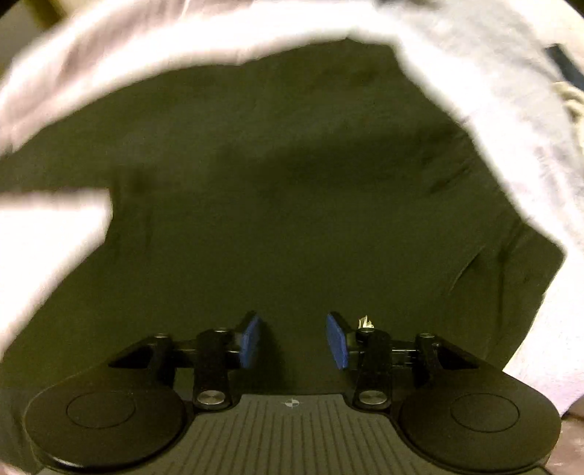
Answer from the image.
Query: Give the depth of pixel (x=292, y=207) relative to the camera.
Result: 17.4 cm
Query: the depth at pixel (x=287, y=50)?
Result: 27.5 cm
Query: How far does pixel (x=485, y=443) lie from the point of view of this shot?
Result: 3.2 cm
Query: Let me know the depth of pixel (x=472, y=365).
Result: 6.3 cm
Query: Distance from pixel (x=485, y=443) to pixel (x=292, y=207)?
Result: 15.8 cm
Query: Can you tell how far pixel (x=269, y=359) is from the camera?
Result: 15.2 cm
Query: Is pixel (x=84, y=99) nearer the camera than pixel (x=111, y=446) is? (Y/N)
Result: N
